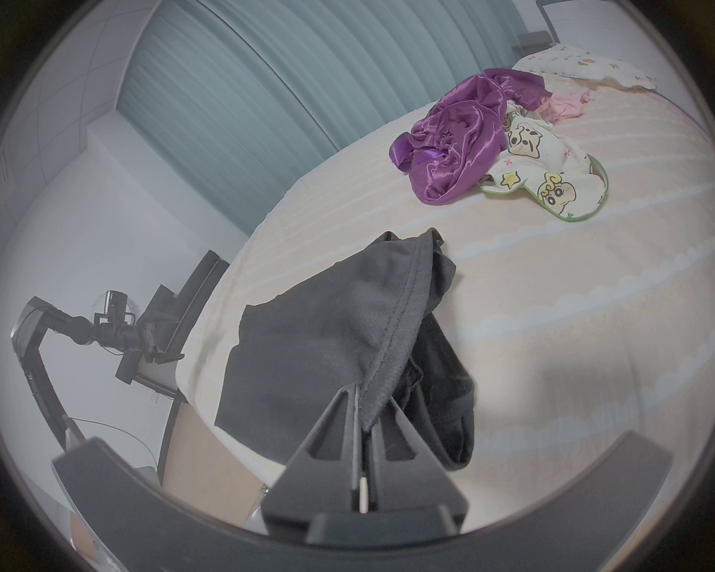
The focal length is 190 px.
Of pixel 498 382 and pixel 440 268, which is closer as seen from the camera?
pixel 498 382

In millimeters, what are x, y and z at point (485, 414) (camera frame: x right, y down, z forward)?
(77, 77, 90)

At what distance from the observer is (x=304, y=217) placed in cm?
52.9

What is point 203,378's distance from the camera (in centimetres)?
33.7

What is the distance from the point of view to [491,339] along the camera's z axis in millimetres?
114

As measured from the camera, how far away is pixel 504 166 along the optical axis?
5.96 inches

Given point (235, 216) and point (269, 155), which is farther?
point (235, 216)

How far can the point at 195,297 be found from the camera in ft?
5.41

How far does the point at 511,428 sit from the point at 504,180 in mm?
220

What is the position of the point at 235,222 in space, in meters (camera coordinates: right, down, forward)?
(-1.526, -0.803, 2.106)

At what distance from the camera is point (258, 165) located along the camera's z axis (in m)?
1.51

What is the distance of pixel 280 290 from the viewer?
339 mm

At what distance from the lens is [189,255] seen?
1710mm

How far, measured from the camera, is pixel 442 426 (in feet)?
0.30

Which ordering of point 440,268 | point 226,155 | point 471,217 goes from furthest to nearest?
point 226,155 > point 471,217 > point 440,268

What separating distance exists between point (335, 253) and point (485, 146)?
0.805 ft

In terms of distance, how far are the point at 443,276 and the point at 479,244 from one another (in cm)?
5.8

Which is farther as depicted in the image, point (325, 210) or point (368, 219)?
point (325, 210)

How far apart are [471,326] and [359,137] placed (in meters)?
1.60

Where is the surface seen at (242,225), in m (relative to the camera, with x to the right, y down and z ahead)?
(-1.432, -0.765, 2.141)

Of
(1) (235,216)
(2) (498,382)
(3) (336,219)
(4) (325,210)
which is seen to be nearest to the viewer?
(2) (498,382)

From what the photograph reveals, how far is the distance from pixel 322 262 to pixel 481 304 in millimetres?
237

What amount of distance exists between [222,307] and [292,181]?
153.8cm
